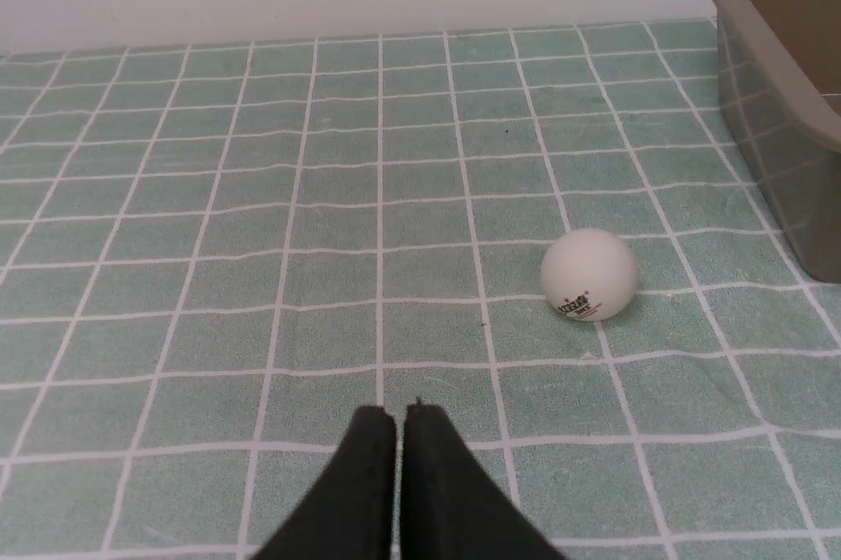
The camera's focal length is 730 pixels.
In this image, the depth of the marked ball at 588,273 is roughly 30.1 cm.
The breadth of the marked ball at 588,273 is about 4.0 cm.
